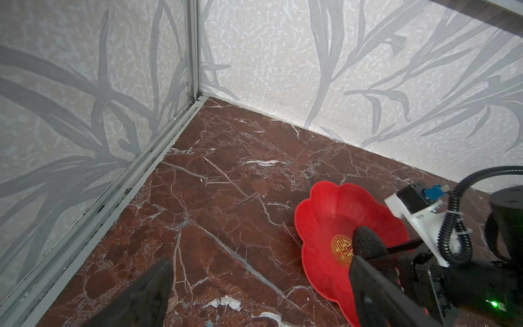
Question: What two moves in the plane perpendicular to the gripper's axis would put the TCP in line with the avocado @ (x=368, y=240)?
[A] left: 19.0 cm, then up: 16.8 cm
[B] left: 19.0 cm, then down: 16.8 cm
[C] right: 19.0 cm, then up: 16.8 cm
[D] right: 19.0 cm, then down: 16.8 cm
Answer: [D] right: 19.0 cm, then down: 16.8 cm

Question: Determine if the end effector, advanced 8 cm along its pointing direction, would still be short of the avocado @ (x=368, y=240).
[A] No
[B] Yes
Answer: [B] Yes

